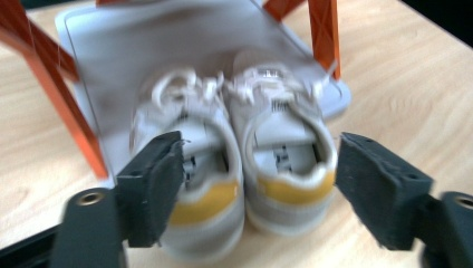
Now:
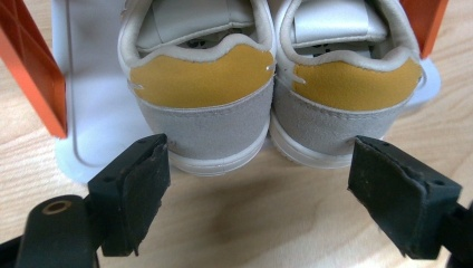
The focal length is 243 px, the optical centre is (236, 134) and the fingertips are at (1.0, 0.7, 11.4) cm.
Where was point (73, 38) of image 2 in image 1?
[95, 110]
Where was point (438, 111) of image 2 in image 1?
[356, 113]
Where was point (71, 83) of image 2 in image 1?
[102, 140]
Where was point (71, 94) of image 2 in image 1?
[104, 148]
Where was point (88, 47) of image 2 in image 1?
[108, 114]
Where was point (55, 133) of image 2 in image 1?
[100, 177]
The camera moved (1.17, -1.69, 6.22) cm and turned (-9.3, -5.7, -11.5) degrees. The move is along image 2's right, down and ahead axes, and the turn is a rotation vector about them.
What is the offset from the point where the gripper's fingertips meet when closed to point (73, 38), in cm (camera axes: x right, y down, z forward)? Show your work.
Same point in image 1: (95, 110)
Lens distortion: small
Without the rotation = (95, 110) rotated by (9.3, 5.7, 11.5) degrees = (132, 46)
Parallax in x = 132 - 73 = 59 px
Pixels from centre = 132 - 236 = -104 px
Depth = (focal length * move right - pixels from centre * move ahead) / parallax = (243 * 1.17 - (-104) * 6.22) / 59 = (284.31 - (-646.88)) / 59 = 931.19 / 59 = 15.8 cm
Right of the camera ~ -10.8 cm
Down from the camera ~ -6.3 cm
Offset = (right, down, depth) - fingertips = (-10.8, -6.3, 15.8) - (1.0, 0.7, 11.4) = (-11.8, -7.0, 4.4) cm
Between the fingers? no
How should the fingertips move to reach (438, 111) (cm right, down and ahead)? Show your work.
Same point in image 1: (356, 113)
Lens distortion: small
Without the rotation = (356, 113) rotated by (9.3, 5.7, 11.5) degrees = (397, 99)
Parallax in x = 397 - 438 = -41 px
Pixels from centre = 397 - 236 = 161 px
Depth = (focal length * move right - pixels from centre * move ahead) / parallax = (243 * 1.17 - 161 * 6.22) / (-41) = (284.31 - 1001.42) / (-41) = -717.11 / (-41) = 17.5 cm
Right of the camera ~ 14.7 cm
Down from the camera ~ -1.7 cm
Offset = (right, down, depth) - fingertips = (14.7, -1.7, 17.5) - (1.0, 0.7, 11.4) = (13.7, -2.4, 6.1) cm
Between the fingers? no
